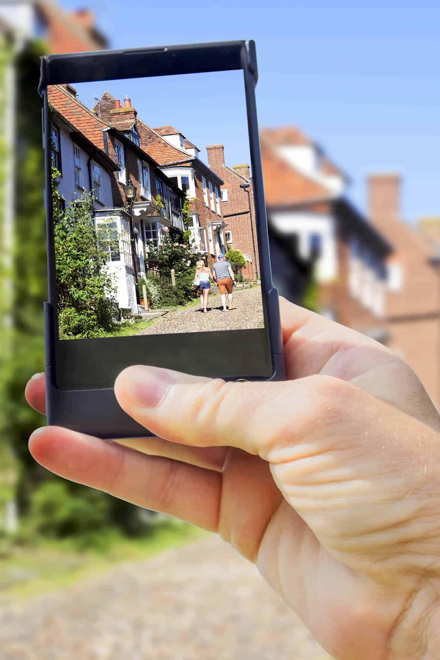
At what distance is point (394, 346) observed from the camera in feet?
30.0

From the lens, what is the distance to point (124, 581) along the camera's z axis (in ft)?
12.4

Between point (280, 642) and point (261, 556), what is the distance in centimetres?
241

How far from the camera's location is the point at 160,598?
3579 mm

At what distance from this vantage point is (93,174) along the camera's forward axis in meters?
0.90

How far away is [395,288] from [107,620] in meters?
7.80

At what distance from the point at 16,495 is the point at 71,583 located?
62 cm

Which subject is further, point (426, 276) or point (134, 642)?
point (426, 276)

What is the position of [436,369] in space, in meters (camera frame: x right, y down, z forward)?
(3.30, 0.60, 10.07)

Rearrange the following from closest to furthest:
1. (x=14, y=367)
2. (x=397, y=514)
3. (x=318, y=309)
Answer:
(x=397, y=514) → (x=14, y=367) → (x=318, y=309)

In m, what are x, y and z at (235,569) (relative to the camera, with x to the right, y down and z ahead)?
(0.10, 1.49, 4.13)

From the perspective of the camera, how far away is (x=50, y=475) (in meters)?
4.00

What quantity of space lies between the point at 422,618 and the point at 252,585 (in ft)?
10.4

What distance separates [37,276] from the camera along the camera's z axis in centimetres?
383

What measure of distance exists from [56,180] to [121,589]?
10.6 feet

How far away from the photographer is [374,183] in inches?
412

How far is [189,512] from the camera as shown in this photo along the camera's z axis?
1.08 m

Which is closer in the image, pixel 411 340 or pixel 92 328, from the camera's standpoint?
pixel 92 328

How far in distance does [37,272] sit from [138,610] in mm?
1930

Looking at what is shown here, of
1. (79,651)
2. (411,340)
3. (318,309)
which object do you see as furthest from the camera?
(411,340)

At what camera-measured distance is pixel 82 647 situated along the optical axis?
3.08 metres

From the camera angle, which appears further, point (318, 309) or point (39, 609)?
point (318, 309)

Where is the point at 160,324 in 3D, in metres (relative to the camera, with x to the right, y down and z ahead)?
(-0.08, -0.01, 0.87)
